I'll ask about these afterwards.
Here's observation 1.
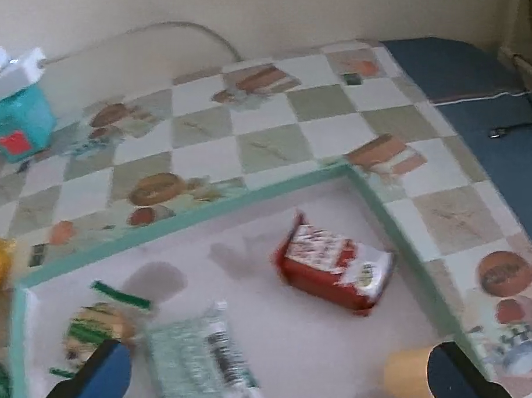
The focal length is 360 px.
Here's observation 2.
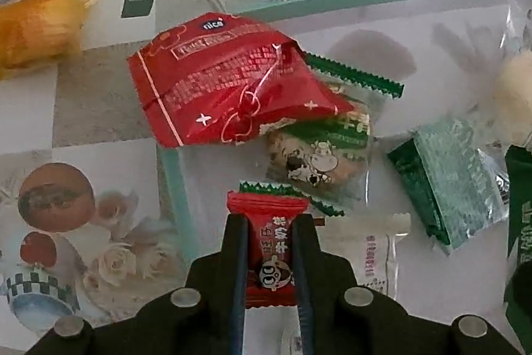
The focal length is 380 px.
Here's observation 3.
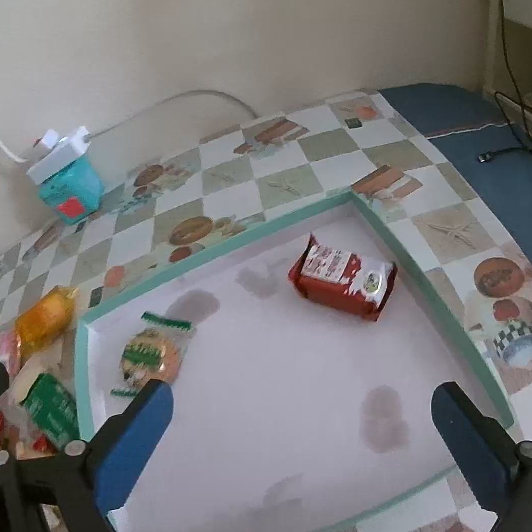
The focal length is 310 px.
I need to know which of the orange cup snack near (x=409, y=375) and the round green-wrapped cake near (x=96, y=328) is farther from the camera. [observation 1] the round green-wrapped cake
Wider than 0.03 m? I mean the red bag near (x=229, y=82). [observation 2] yes
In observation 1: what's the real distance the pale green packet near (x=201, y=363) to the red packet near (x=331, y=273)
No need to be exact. approximately 0.10 m
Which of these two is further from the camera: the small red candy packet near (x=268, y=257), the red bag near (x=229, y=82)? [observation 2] the red bag
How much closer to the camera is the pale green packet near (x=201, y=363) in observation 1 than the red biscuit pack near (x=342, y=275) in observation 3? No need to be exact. 0.03 m
